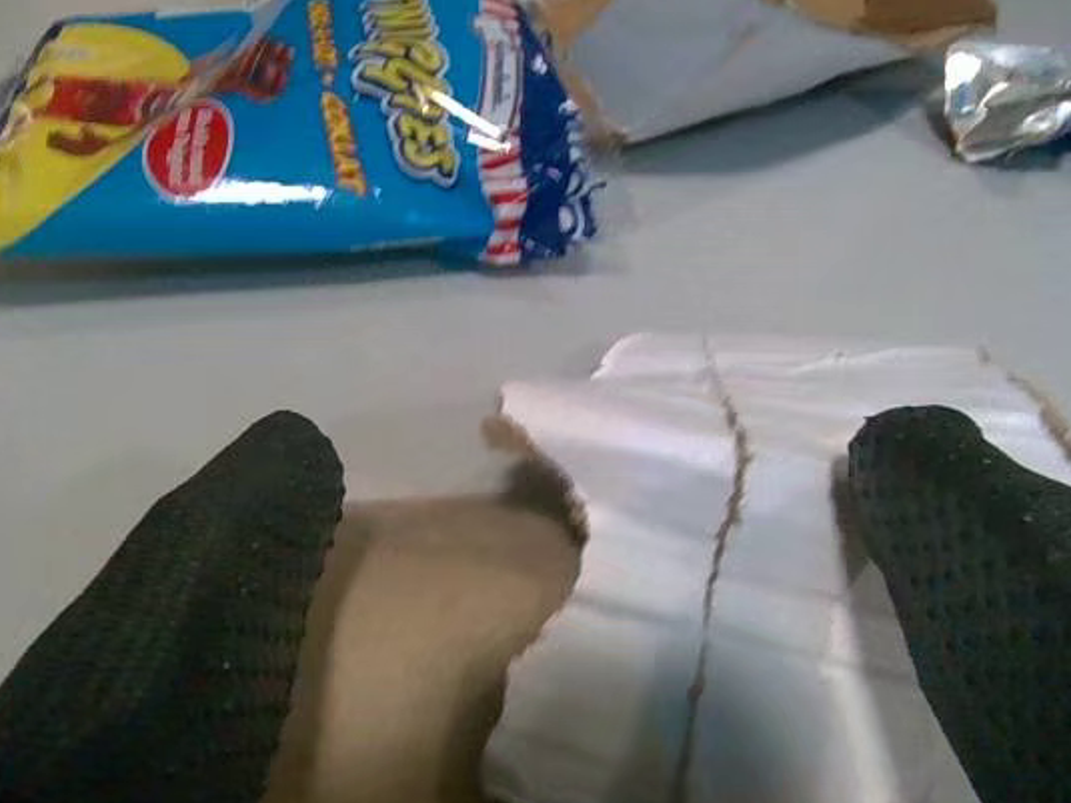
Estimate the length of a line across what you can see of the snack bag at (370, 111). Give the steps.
Real size ≈ 14.0 cm
Opposite edges: (0, 107), (576, 114)
Size in the image = √((576 - 0)² + (114 - 107)²) = 576 px
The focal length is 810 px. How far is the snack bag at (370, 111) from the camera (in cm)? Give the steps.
Depth = focal length × real size / size in the image = 810 × 14.0 / 576 = 19.7 cm
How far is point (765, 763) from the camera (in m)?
0.083
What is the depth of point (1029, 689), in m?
0.064
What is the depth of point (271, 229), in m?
0.169
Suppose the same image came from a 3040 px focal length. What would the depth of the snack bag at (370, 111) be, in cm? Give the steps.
Depth = focal length × real size / size in the image = 3040 × 14.0 / 576 = 73.9 cm
